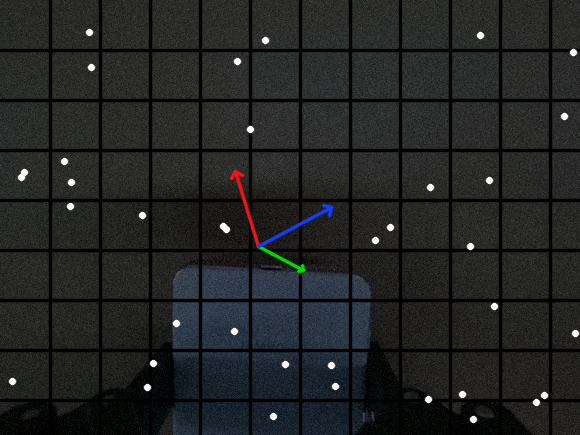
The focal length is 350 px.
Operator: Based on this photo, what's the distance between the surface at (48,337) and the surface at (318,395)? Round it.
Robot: 5 inches
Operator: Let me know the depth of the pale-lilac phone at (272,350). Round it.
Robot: 5 inches
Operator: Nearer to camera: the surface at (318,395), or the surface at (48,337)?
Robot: the surface at (318,395)
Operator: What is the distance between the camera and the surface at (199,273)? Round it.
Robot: 5 inches
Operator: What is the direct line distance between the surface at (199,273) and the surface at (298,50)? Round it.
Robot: 4 inches
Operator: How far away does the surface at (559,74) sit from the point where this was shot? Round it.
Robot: 6 inches
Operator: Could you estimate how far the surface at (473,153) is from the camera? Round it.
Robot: 7 inches
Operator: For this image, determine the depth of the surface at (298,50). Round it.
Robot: 6 inches
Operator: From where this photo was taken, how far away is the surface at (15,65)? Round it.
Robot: 6 inches
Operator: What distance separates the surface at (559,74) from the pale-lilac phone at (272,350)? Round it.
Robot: 7 inches
